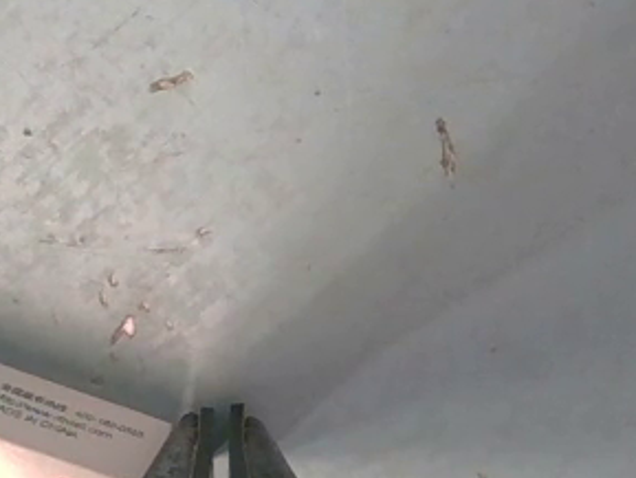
The image puts point <524, 247> at a depth of 13.1 cm.
The estimated depth of point <108, 258> from the camera is 13.9 cm.
The distance from the camera to point <289, 377> comes out to 14.3 cm.
In this image, the depth of point <395, 75> is roughly 12.4 cm.
From where the picture was taken, point <467, 272> is about 13.4 cm away.
Comparing point <124, 9> with point <64, 353>, the nearer to the camera is point <124, 9>.
From point <467, 272> to point <395, 75> it is 2.9 cm.
